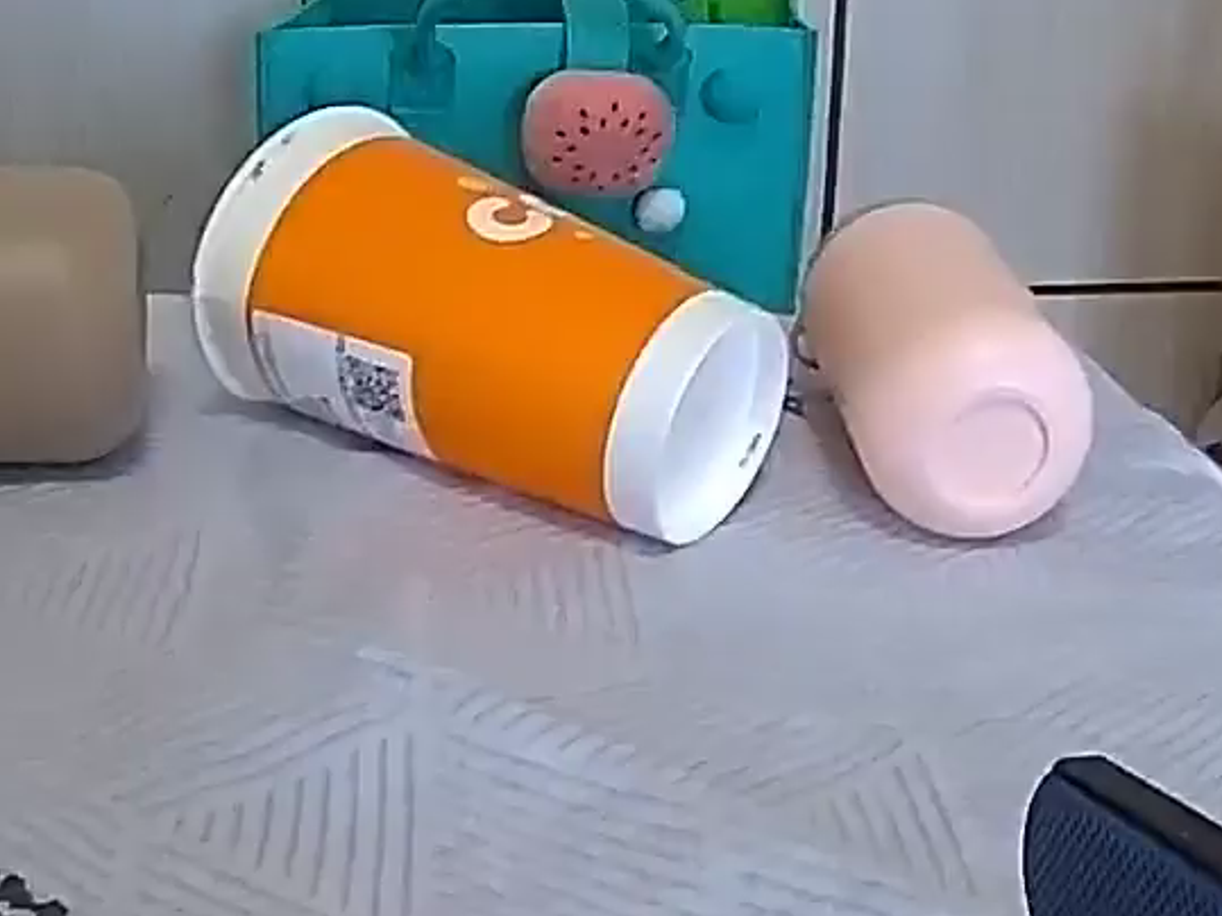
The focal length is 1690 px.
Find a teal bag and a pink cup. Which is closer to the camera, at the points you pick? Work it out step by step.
Teal bag: at (447, 39), depth ≈ 87.4 cm
Pink cup: at (964, 397), depth ≈ 39.0 cm
Comparison: 39.0 < 87.4
Closer: pink cup
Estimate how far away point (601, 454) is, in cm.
38.6
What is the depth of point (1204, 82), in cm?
115.9
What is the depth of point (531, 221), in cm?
41.4
